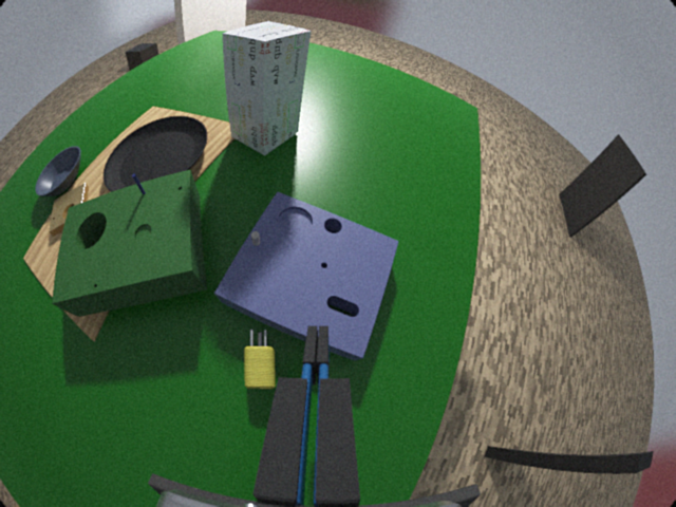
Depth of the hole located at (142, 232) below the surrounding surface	0.3 cm
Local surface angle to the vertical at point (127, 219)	90°
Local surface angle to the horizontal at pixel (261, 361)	3°
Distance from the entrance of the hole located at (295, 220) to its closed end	0.4 cm
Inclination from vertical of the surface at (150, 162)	90°
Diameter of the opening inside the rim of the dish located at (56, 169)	10.7 cm
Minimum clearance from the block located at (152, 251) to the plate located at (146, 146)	1.2 cm
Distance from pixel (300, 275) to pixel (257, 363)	9.1 cm
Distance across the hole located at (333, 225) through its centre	1.9 cm
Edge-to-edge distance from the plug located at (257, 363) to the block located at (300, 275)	0.8 cm
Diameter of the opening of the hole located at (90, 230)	4.7 cm
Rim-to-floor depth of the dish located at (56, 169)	2.6 cm
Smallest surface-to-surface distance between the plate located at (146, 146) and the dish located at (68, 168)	6.8 cm
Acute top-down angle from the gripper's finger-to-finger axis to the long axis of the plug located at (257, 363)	87°
